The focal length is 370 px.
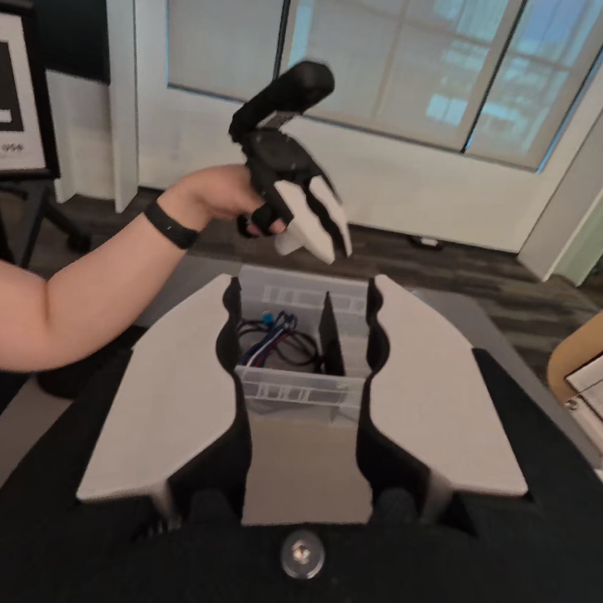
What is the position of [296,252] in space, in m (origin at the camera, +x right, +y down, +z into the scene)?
(-0.032, -0.344, 2.557)

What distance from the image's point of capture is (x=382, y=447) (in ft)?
0.230

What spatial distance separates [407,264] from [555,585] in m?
2.853

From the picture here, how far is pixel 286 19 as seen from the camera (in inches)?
92.81

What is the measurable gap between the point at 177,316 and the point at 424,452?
0.239ft

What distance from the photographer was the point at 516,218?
3200 mm

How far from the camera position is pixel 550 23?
2.486m

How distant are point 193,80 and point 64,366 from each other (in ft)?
8.639

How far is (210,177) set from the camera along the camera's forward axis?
389 mm

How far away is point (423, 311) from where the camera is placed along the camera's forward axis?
0.106 m

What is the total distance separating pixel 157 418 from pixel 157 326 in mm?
33

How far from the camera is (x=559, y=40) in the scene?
100.17 inches

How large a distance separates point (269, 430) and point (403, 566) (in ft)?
1.360

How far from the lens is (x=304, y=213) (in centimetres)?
35.2

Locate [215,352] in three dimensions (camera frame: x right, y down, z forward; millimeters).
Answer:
(-21, 13, 92)

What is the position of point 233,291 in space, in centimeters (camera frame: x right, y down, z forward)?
(-2.2, -0.3, 11.9)

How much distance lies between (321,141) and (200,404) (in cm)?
291.4

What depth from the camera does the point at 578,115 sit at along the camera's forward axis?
2.756 m
